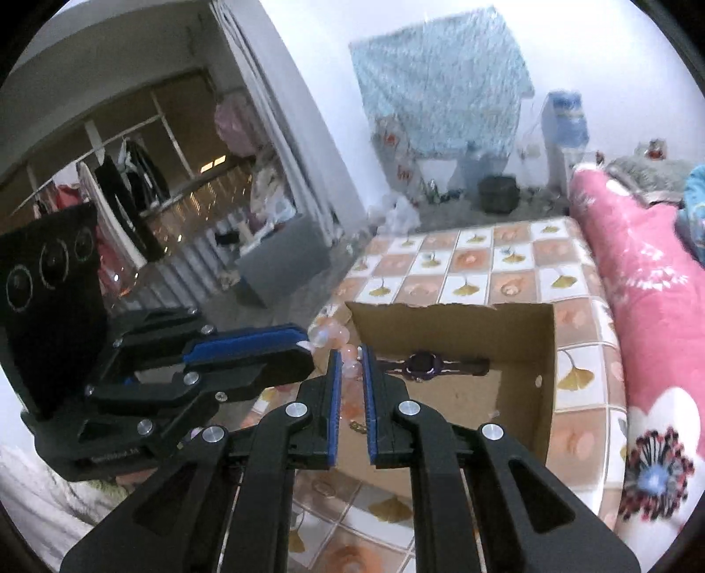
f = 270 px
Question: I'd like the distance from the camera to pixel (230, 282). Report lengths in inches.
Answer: 95.1 in

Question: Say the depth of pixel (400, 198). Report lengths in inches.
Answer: 76.3 in

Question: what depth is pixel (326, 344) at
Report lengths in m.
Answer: 0.137 m

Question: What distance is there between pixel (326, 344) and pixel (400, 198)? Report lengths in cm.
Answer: 198.3 cm

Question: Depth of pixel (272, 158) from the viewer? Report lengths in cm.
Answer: 194.2 cm

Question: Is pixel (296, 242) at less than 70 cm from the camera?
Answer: No

